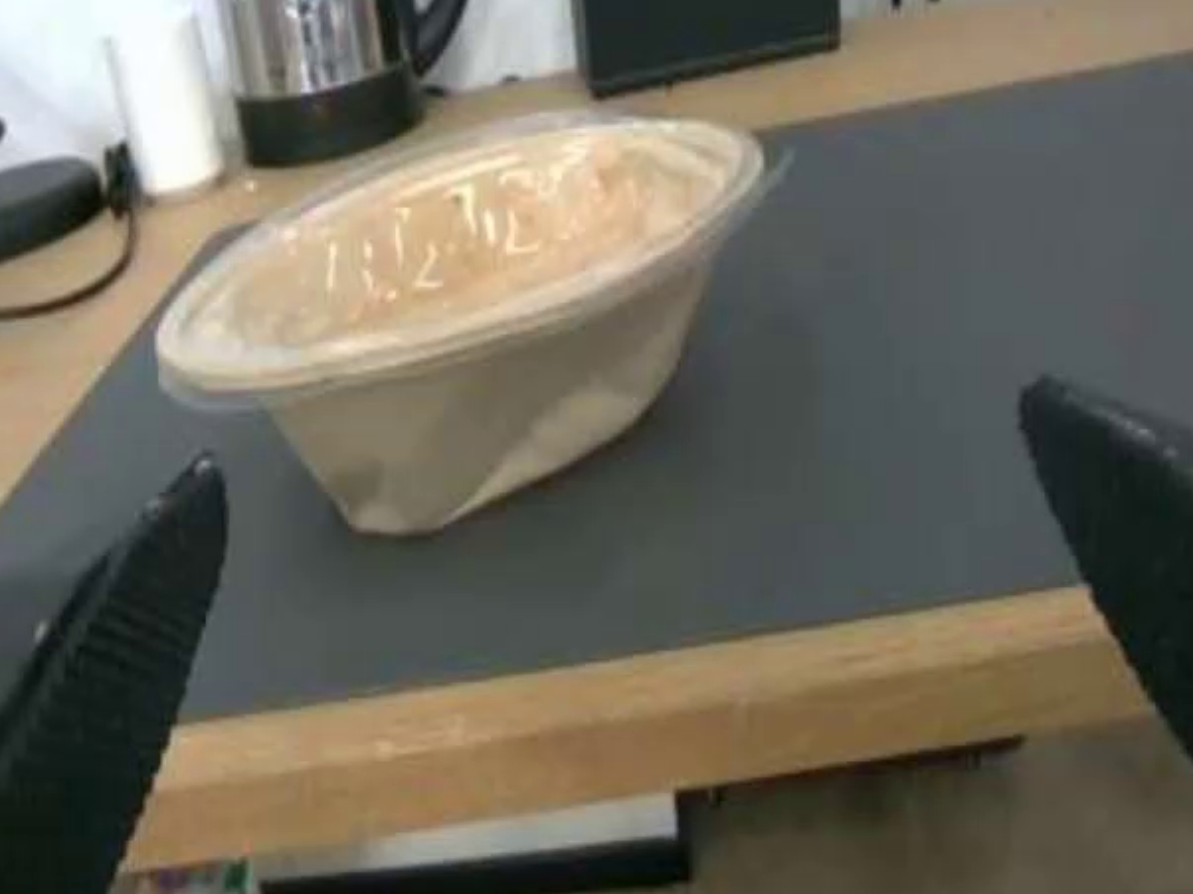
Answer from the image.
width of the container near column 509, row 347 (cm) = 16
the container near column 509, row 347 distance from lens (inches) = 10
